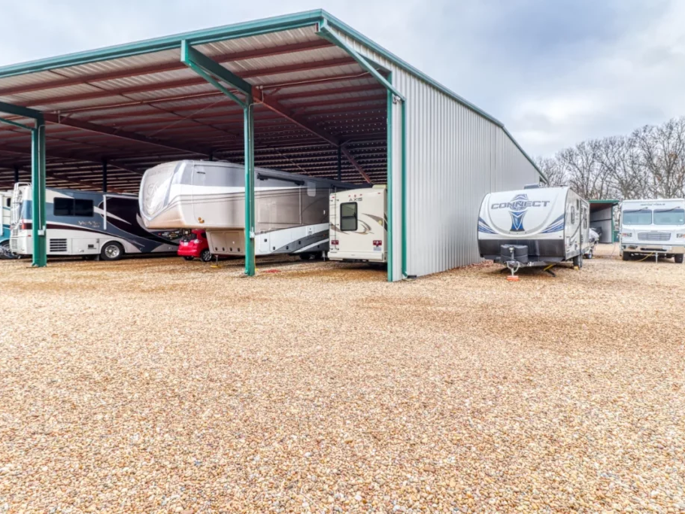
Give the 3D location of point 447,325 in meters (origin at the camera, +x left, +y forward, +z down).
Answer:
(-1.30, 5.37, 0.84)

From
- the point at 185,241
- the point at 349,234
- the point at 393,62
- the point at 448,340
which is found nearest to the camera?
the point at 448,340

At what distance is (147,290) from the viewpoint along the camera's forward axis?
8.58m

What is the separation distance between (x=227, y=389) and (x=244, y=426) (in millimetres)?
634

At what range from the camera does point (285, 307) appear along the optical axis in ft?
21.7

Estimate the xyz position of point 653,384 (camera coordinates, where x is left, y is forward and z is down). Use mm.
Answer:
(-2385, 3344, 980)

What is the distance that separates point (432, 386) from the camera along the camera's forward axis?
3.31 meters

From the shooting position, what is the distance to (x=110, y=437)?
249 cm

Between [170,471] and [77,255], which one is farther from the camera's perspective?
[77,255]

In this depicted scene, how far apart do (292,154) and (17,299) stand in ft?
44.3

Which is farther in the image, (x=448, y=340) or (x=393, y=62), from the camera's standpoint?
(x=393, y=62)

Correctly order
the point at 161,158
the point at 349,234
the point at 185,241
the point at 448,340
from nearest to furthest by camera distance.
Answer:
the point at 448,340 → the point at 349,234 → the point at 185,241 → the point at 161,158

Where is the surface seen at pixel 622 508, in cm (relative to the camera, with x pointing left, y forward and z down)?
(-121, 189, 109)

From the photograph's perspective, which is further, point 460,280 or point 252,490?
point 460,280

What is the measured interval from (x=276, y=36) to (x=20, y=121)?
36.5 ft

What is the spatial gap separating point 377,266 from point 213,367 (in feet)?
32.4

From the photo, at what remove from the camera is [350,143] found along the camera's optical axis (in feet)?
55.6

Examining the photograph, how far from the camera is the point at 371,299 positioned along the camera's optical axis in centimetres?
742

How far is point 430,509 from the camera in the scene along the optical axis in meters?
1.88

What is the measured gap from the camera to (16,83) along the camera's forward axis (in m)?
11.0

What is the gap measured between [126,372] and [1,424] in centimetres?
99

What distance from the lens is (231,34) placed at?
27.7ft

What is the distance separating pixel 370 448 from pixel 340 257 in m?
9.87
